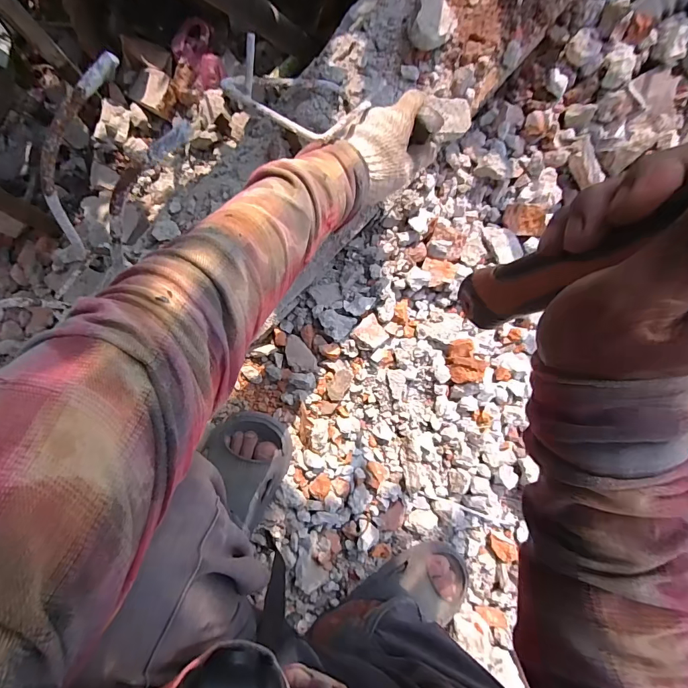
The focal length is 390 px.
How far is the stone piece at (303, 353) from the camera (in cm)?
54.6
